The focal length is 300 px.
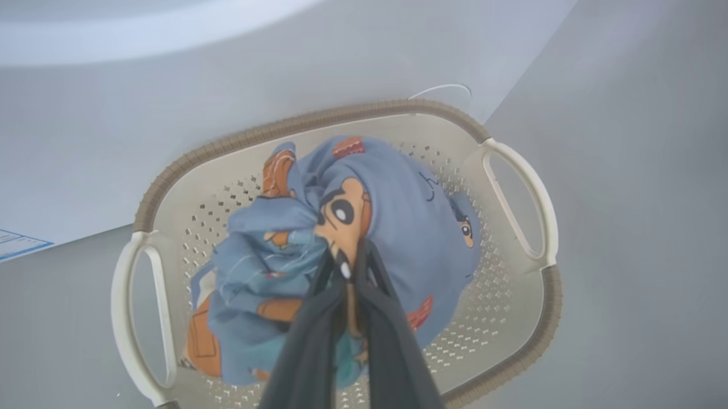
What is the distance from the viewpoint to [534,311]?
0.251m

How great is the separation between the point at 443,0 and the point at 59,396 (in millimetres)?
537

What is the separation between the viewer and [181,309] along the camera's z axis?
207mm

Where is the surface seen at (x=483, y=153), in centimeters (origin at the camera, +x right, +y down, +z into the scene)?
(11.4, -4.8, 29.2)

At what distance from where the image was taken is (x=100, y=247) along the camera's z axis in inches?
14.38

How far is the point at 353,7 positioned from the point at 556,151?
35.4cm

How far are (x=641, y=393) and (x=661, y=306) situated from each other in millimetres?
104

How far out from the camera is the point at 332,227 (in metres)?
0.098

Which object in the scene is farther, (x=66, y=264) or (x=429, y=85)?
(x=66, y=264)

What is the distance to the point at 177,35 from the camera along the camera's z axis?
171mm

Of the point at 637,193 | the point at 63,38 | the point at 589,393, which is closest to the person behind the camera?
the point at 63,38

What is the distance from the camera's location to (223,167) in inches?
9.91

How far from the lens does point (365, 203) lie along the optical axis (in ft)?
0.359

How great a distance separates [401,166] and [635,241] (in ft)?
1.337

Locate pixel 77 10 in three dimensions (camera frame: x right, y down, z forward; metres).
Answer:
(-0.147, -0.100, 0.149)

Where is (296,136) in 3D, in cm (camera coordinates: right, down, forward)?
(-5.7, -5.8, 26.4)

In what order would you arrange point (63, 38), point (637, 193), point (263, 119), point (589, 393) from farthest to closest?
point (637, 193) → point (589, 393) → point (263, 119) → point (63, 38)

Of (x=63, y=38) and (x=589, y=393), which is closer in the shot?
(x=63, y=38)

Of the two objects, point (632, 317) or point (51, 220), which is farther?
point (632, 317)

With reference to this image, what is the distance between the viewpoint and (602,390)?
31.5 cm

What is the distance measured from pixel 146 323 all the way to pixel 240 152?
9.52 inches

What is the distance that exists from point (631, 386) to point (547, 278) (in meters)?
0.208

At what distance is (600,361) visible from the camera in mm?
324
